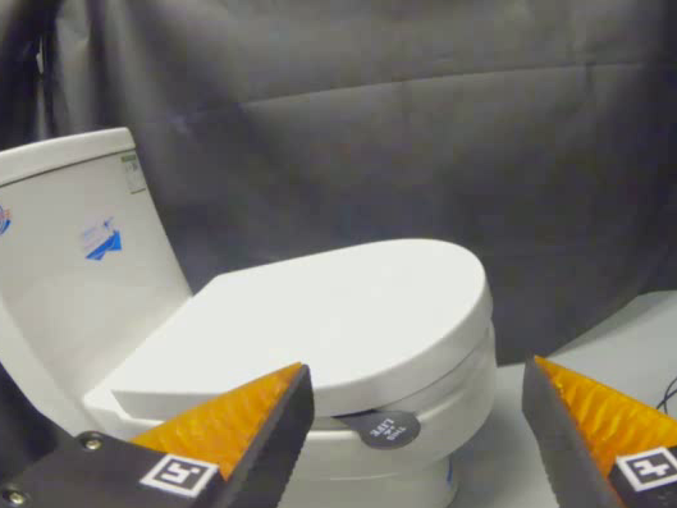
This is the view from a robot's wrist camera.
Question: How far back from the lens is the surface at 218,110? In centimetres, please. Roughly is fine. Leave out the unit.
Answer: 76

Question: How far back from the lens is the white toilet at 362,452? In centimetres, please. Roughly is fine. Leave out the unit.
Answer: 26

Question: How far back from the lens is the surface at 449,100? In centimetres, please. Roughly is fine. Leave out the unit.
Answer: 66

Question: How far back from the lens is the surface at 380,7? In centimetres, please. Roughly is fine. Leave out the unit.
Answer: 62

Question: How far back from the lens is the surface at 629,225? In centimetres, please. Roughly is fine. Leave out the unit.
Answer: 70

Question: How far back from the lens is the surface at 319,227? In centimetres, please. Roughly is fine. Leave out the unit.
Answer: 81

